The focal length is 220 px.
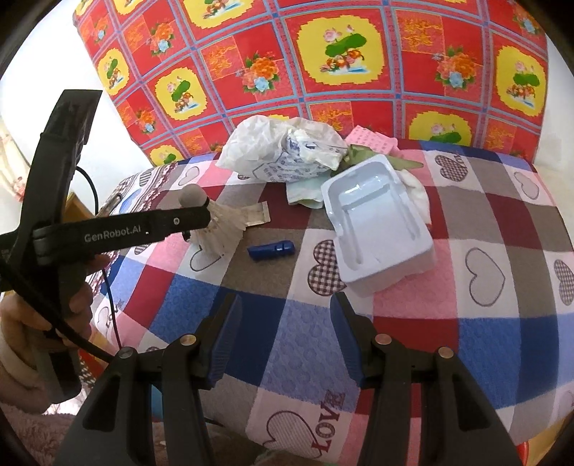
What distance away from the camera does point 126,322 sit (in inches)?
8.45

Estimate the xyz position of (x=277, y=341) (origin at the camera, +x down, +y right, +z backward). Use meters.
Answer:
(0.081, -0.008, -0.166)

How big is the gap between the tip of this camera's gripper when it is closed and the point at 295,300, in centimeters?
5.6

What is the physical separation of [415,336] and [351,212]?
0.13 metres

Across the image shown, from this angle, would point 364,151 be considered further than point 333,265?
Yes

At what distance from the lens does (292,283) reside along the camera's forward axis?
0.637 feet

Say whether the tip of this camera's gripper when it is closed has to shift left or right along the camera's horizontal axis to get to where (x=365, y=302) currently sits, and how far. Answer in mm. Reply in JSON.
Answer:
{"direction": "right", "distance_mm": 62}

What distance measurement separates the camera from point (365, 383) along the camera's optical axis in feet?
0.21

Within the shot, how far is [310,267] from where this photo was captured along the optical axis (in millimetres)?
199

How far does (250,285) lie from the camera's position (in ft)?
0.67

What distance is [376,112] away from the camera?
273 mm

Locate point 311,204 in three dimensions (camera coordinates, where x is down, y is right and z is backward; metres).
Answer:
(-0.039, 0.027, -0.240)

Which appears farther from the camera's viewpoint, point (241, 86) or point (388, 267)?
point (241, 86)

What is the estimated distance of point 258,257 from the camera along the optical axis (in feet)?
0.72

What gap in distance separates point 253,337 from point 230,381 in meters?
0.04

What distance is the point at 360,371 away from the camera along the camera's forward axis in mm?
67

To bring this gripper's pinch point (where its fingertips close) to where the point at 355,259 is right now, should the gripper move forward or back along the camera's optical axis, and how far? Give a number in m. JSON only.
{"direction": "forward", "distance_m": 0.043}

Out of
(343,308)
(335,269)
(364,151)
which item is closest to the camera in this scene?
(343,308)

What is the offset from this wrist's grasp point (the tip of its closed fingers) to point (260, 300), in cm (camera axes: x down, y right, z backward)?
(1.8, -2.5, -6.3)

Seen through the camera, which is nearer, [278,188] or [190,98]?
[278,188]

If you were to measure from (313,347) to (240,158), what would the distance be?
21.2cm

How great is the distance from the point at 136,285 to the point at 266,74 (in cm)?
36.4

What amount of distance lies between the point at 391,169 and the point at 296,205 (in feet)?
0.38

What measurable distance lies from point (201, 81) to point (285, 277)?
1.158 feet

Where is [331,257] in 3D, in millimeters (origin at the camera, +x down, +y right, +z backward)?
(15, 41, -200)

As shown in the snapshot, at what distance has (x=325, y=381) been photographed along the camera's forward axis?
0.14 m

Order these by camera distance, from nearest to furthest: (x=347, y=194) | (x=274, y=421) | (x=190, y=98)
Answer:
(x=274, y=421) → (x=347, y=194) → (x=190, y=98)
